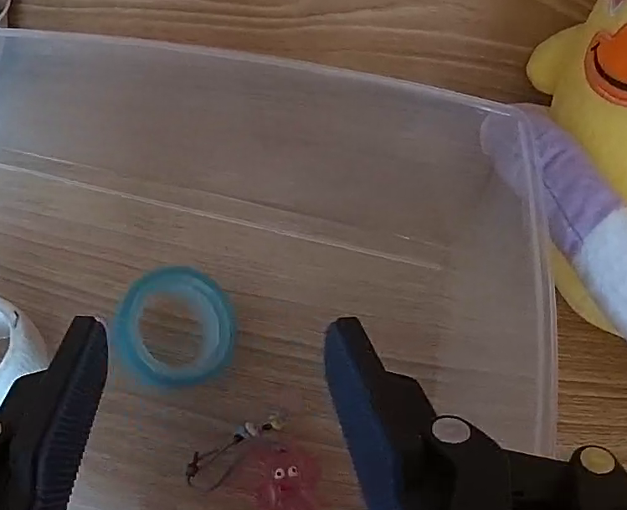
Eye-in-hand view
1. hey which is further back, the point at (x=9, y=139) or the point at (x=293, y=495)
The point at (x=9, y=139)
2. Which would the camera see as farther away: the point at (x=466, y=180) or the point at (x=343, y=333)?
The point at (x=466, y=180)
3. Which is closer: the point at (x=496, y=146), the point at (x=66, y=198)?
The point at (x=496, y=146)
